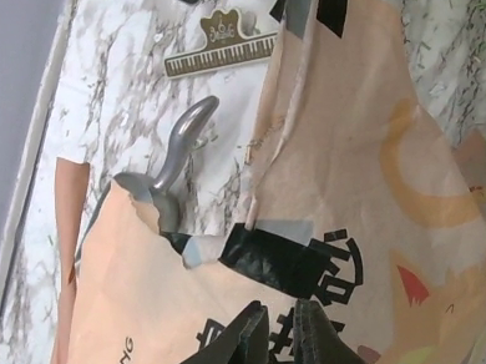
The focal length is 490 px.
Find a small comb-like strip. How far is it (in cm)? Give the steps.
Pixel: (219, 44)
Opposite edges: (212, 14), (224, 67)
Span in the image = sqrt((224 - 212)^2 + (67 - 14)^2) = 54 px
True span: about 4.2 cm
Distance from the camera = focal length * true span / span in the image = 490 * 4.2 / 54 = 38.1 cm
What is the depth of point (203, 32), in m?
0.406
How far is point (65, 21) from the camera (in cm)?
54.2
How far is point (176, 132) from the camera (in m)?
0.377
